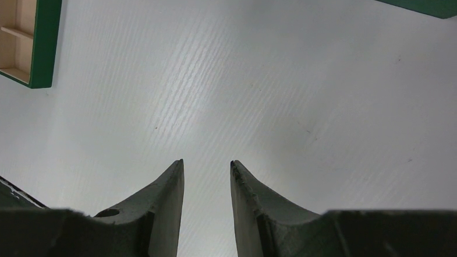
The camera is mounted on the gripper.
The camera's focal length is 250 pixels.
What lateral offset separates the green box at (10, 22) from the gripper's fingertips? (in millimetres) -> left: 198 millimetres
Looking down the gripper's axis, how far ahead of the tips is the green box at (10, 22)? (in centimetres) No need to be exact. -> 17 centimetres
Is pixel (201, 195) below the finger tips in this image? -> yes
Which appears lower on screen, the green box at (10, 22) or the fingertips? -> the fingertips
